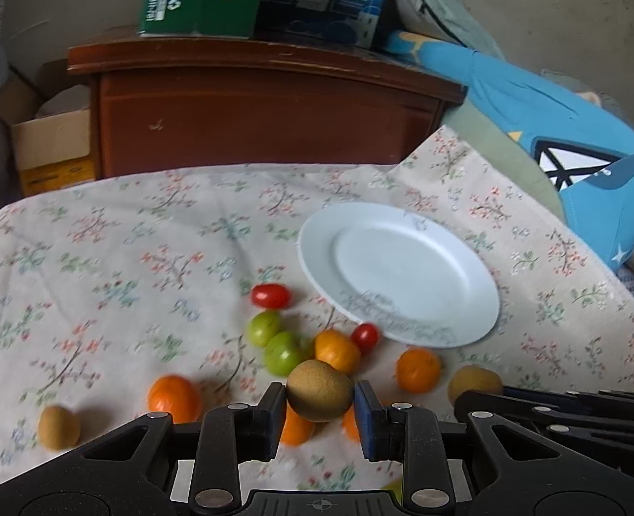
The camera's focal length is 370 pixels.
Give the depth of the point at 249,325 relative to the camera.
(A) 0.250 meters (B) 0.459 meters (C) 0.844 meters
(A) 0.250 meters
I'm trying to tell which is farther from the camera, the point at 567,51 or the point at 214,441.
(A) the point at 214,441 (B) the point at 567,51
(B) the point at 567,51
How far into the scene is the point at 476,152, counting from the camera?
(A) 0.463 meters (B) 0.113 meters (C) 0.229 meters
(A) 0.463 meters
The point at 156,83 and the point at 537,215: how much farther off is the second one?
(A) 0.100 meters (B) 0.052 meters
(B) 0.052 meters
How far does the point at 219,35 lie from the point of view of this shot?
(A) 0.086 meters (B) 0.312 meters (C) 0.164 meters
(B) 0.312 meters
